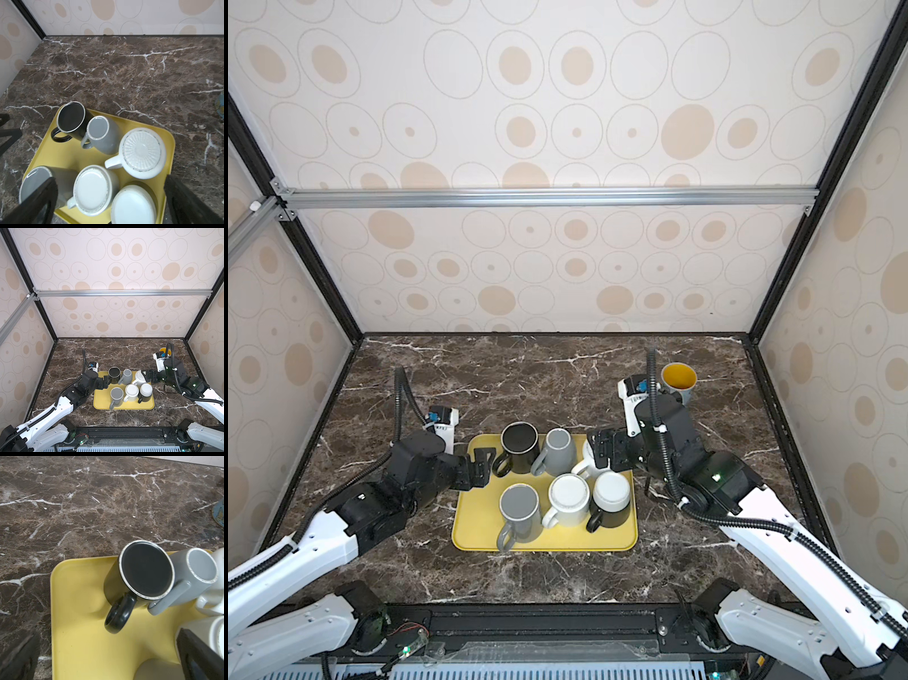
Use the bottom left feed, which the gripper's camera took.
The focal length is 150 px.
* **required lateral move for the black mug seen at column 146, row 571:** Right.
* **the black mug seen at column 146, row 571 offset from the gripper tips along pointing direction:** 100 mm.
